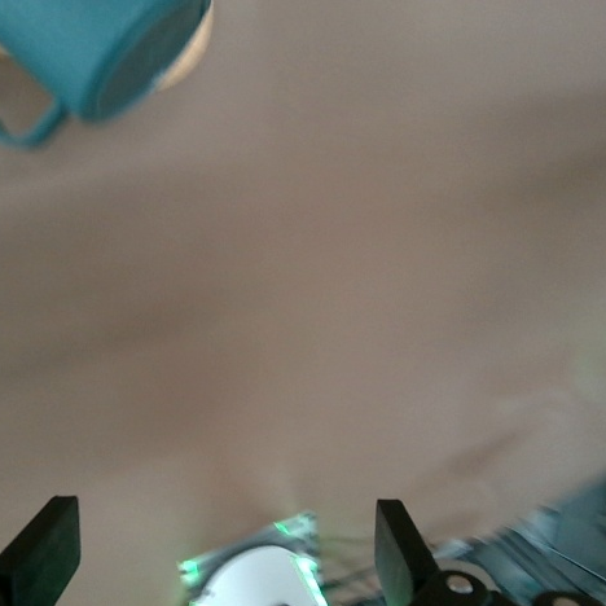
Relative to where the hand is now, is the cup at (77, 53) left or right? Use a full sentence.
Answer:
The lateral correction needed for the cup at (77, 53) is to the left.
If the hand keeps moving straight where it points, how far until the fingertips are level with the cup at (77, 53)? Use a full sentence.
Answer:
The axial distance from the jaws to the cup at (77, 53) is 9.5 centimetres.
